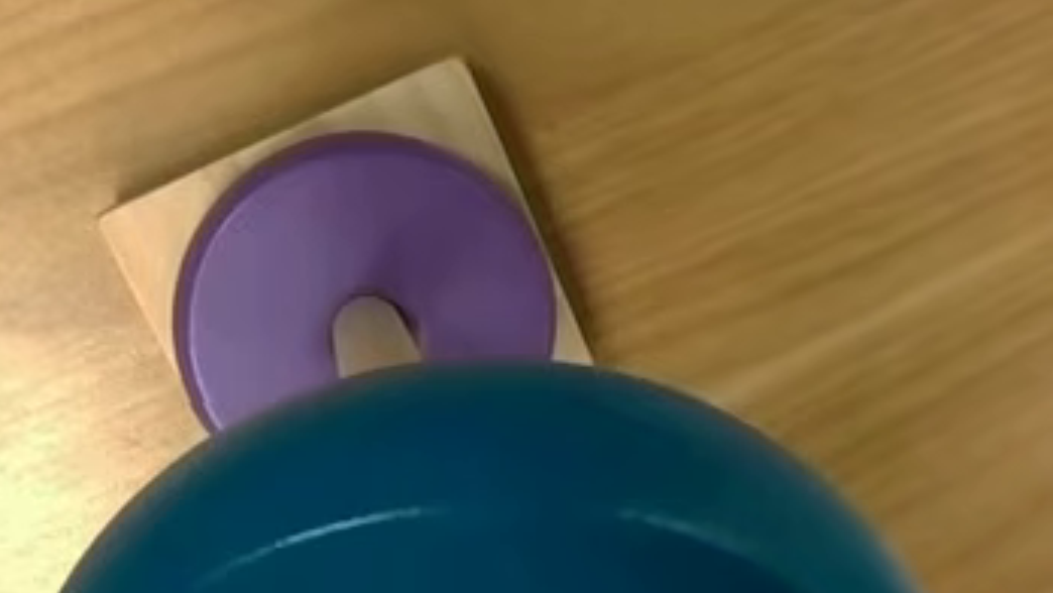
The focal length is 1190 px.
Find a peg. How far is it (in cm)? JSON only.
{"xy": [376, 334], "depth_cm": 21.1}
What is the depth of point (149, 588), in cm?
7.2
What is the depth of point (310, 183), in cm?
22.7
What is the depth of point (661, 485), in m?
0.071
